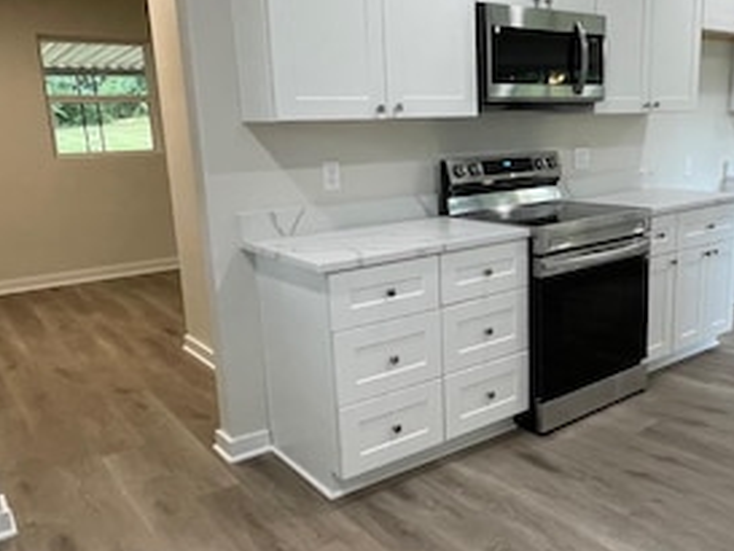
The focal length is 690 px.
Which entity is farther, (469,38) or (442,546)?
(469,38)

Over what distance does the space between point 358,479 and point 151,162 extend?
4785 mm

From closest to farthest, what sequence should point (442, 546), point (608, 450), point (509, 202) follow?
point (442, 546) → point (608, 450) → point (509, 202)

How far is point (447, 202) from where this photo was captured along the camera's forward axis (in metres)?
3.25

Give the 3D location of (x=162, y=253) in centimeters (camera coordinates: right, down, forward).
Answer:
(-183, -20, 689)

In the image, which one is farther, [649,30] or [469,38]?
[649,30]

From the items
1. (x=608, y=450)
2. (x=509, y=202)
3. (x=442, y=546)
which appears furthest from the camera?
(x=509, y=202)

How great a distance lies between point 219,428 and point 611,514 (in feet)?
5.88

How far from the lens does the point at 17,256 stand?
20.7 ft

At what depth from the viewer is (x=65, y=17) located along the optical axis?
6201mm

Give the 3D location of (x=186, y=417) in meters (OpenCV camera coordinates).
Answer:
(-0.83, 0.69, 3.52)

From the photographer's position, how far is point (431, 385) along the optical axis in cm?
274

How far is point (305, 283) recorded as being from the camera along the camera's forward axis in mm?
2587

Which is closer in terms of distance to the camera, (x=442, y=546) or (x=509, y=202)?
(x=442, y=546)

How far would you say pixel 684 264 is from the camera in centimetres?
356

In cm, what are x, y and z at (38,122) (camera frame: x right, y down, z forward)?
(-263, -127, 623)

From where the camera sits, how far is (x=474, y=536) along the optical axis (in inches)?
92.7

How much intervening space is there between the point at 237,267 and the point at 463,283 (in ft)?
3.04

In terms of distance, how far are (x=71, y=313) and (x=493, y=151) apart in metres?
3.61

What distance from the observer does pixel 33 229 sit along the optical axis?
6330 millimetres

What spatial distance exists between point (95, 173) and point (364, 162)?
13.4ft

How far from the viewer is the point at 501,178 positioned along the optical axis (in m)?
3.40

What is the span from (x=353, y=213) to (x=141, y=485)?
141 cm
